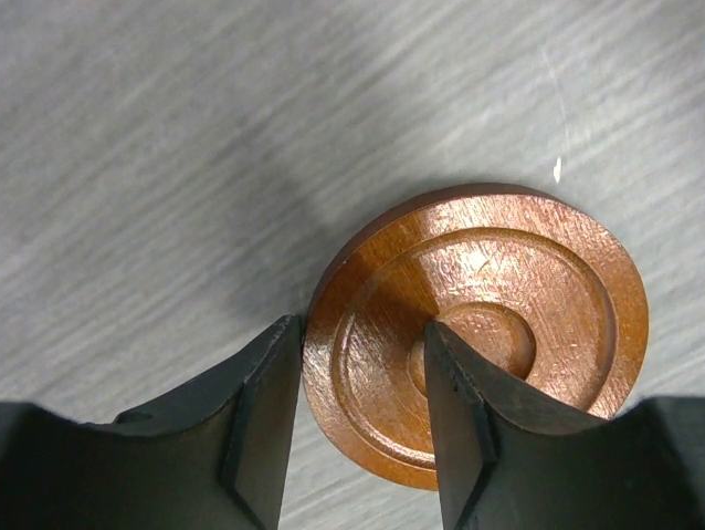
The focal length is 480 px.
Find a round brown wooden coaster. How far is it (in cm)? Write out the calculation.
Location: (484, 258)
Endpoints: (306, 392), (630, 259)
Apparent size = √((630 - 306)² + (392 - 259)²) = 350 px
Physical size ≈ 10.6 cm
Depth = focal length × physical size / apparent size = 480 × 10.6 / 350 = 14.5 cm
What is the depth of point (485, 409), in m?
0.076
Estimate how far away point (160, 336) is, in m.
0.150
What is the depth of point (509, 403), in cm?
7.9
